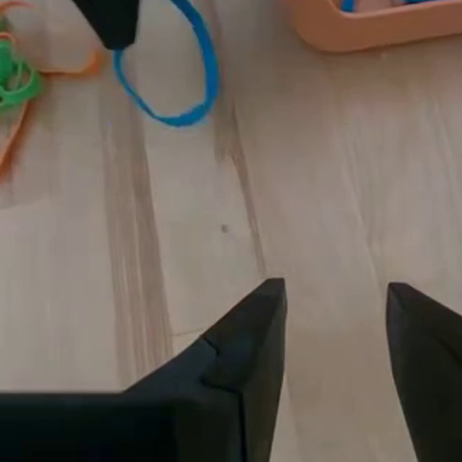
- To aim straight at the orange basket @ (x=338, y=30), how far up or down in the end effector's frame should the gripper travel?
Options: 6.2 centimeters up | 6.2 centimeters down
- 6.2 centimeters up
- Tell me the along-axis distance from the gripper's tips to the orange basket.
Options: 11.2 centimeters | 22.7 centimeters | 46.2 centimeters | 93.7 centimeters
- 11.2 centimeters
